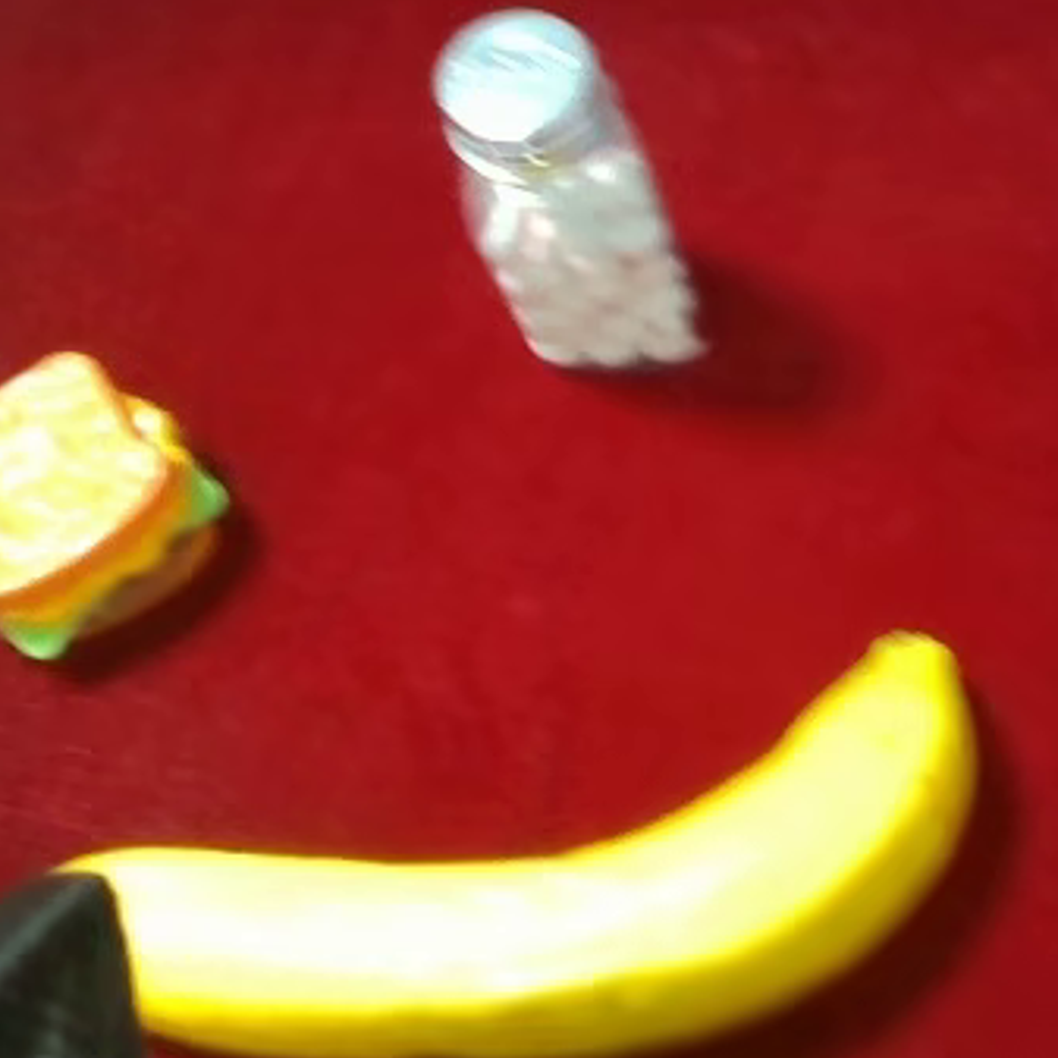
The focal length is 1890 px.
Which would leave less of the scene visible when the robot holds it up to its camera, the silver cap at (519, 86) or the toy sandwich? the toy sandwich
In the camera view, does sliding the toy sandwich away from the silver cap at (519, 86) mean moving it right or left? left
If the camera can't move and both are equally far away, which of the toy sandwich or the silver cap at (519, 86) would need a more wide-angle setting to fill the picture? the toy sandwich
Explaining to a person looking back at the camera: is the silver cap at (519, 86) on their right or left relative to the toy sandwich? left
